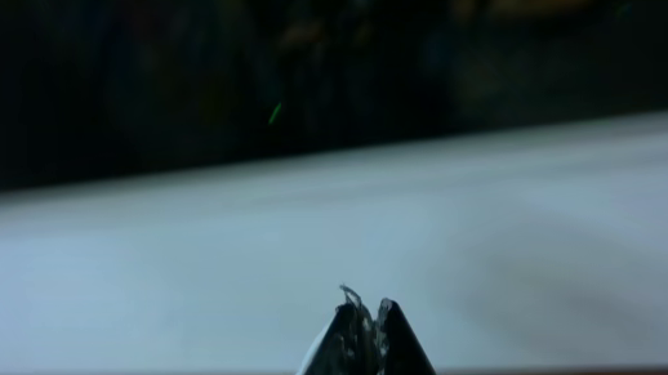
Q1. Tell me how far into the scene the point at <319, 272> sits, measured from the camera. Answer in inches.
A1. Around 22 in

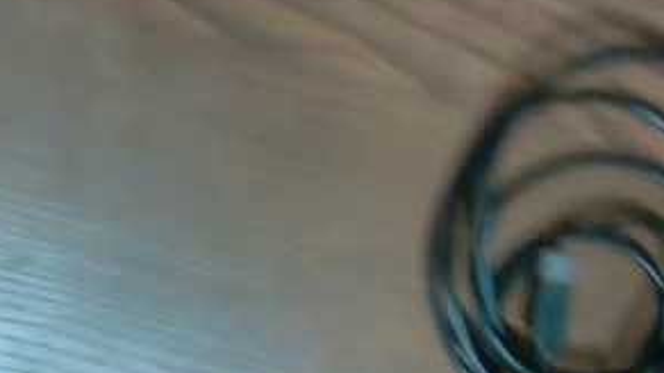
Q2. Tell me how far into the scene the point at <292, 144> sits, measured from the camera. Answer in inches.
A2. Around 12 in

